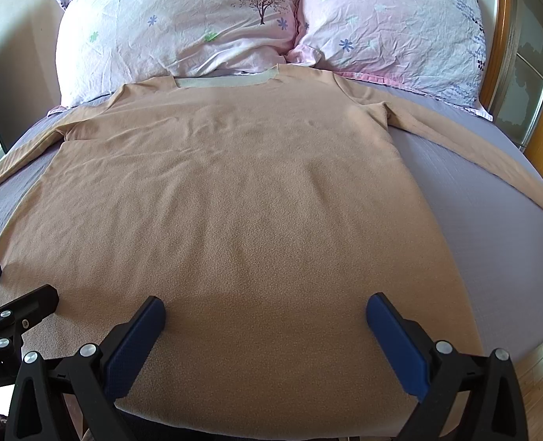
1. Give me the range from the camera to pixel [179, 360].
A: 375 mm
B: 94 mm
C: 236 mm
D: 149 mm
B
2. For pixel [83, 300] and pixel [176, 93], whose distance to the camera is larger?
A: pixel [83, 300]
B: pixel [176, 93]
B
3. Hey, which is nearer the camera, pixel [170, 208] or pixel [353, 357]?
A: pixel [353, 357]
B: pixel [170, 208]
A
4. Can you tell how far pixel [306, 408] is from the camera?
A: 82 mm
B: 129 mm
A
